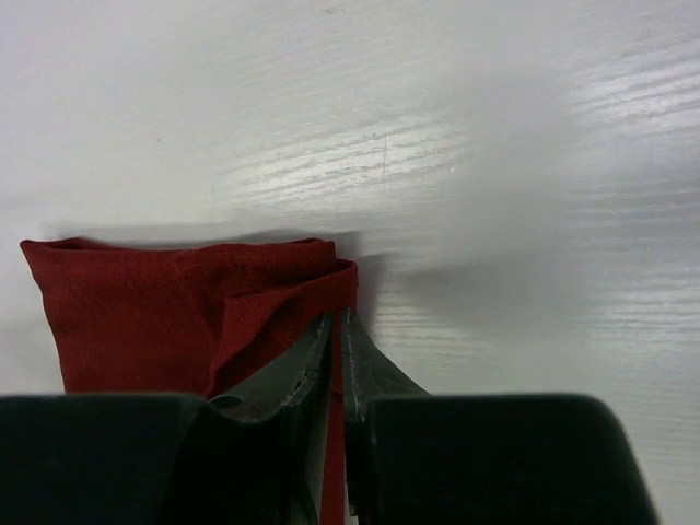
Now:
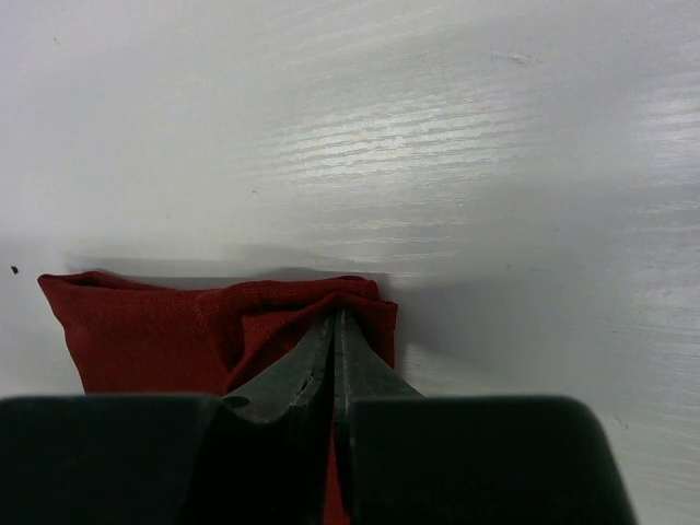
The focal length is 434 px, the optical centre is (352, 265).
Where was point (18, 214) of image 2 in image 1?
out of view
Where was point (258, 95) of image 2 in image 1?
[156, 61]
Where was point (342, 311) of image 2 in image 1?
moved
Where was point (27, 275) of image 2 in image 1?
out of view
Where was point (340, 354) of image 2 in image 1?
on the gripper
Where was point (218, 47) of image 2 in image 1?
[122, 26]
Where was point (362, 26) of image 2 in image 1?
out of view
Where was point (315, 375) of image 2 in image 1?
on the gripper
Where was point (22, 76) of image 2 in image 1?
out of view
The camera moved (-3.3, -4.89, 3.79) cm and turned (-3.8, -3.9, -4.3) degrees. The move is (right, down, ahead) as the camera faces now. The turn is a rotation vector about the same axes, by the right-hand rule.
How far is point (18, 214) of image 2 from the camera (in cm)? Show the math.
In image 1: out of view, so can't triangulate
Estimated depth ≈ 22.9 cm
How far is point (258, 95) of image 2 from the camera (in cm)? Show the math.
In image 1: (156, 61)
Lens distortion: small
With the camera's turn undone = (156, 61) rotated by (3.8, 3.9, 4.3) degrees = (201, 18)
Disparity in y = 18 - 95 = -77 px
Pixels from centre = 18 - 265 = -247 px
Depth = (focal length * move down - pixels from centre * move ahead) / disparity = (434 * (-4.89) - (-247) * 3.79) / (-77) = (-2122.26 - (-936.13)) / (-77) = -1186.13 / (-77) = 15.4 cm
